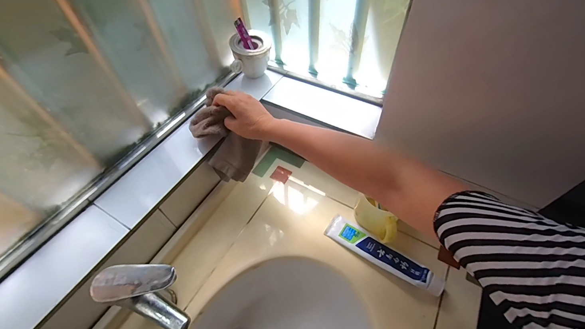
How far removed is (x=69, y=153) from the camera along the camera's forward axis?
1.292 feet

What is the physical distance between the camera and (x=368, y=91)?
0.550m

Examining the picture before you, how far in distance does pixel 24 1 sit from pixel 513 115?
1.876 feet

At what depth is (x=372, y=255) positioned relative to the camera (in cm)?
48.7

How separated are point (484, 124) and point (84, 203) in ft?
2.008

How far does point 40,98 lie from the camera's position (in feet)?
1.119

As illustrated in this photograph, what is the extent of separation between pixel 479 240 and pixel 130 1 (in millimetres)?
528

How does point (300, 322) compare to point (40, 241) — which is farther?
point (300, 322)

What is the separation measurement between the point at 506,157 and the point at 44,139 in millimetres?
633

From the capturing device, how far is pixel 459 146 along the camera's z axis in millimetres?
402

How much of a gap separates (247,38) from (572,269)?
0.596m

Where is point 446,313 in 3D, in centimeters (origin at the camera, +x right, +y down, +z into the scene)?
(26.2, 25.4, 44.8)

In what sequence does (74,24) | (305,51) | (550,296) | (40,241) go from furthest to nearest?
1. (305,51)
2. (40,241)
3. (74,24)
4. (550,296)

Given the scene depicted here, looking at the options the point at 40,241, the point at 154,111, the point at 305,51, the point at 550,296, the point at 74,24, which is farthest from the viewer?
the point at 305,51

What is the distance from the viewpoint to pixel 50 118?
0.364 meters

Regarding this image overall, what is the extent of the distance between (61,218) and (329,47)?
55.8 centimetres

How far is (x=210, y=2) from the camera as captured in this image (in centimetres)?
51.6

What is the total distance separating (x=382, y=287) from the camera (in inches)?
18.58

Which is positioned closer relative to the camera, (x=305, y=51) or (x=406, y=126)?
(x=406, y=126)

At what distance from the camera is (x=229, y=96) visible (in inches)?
17.33

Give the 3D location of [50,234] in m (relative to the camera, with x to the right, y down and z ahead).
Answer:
(-0.373, 0.108, 0.405)

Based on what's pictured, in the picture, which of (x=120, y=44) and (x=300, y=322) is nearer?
(x=120, y=44)

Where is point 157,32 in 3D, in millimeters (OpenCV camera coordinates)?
(-230, -224, 447)
